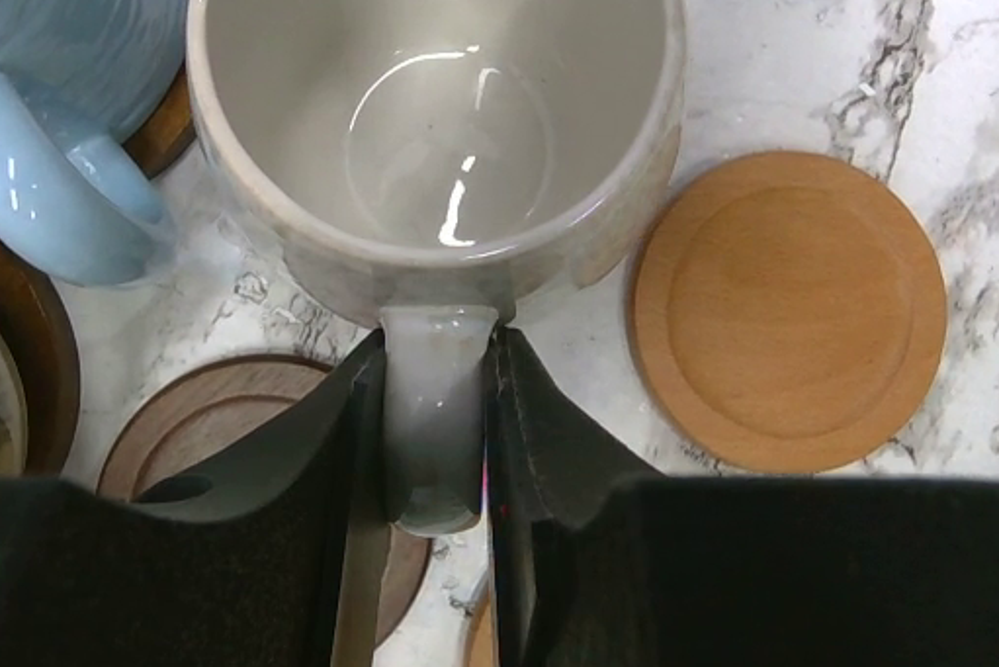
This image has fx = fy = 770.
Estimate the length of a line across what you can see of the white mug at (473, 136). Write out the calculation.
True span ≈ 7.6 cm
Opposite edges: (265, 244), (684, 28)
Span in the image = sqrt((684 - 265)^2 + (244 - 28)^2) = 471 px
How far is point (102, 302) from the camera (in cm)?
20.8
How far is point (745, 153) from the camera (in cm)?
21.9
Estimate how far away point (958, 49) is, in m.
0.223
